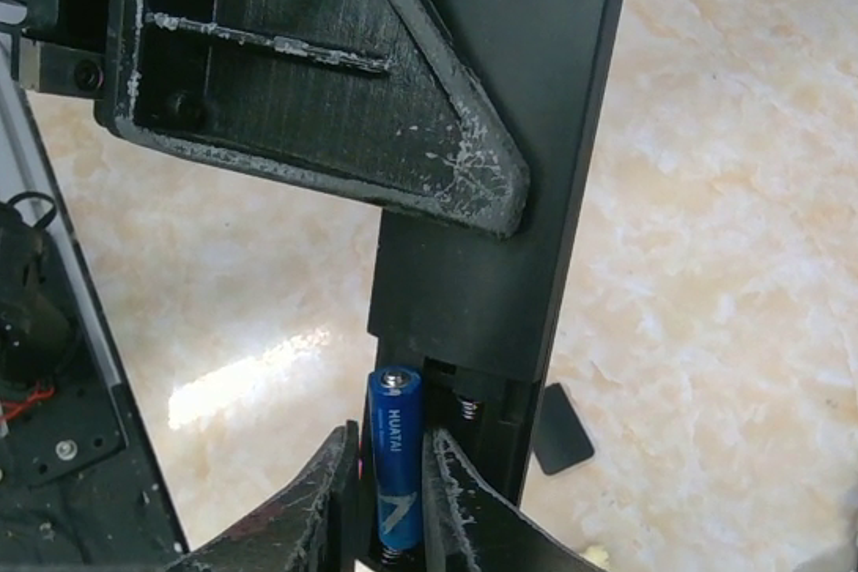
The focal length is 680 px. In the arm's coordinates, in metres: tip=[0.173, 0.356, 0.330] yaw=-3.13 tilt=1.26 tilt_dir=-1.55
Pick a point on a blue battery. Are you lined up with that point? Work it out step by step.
Blue battery: pixel (395, 459)
Going straight down, the gripper lands at: (391, 438)
Error right in the image ~ 0.001 m
Error up in the image ~ -0.007 m
Image right, in the arm's axes = (cos(yaw), sin(yaw)) = (cos(-3.13), sin(-3.13)) = (-1.000, -0.012)
Image up, in the arm's axes = (-sin(yaw), cos(yaw)) = (0.012, -1.000)
Move = error right * image right + error up * image up = 0.001 * (-1.000, -0.012) + (-0.007) * (0.012, -1.000) = (-0.001, 0.007) m
Target = tip + move = (0.173, 0.356) + (-0.001, 0.007) = (0.172, 0.363) m
Distance to move = sqrt((-0.001)**2 + 0.007**2) = 0.007 m
Lined up (within 0.02 m)? 0.007 < 0.02, so yes
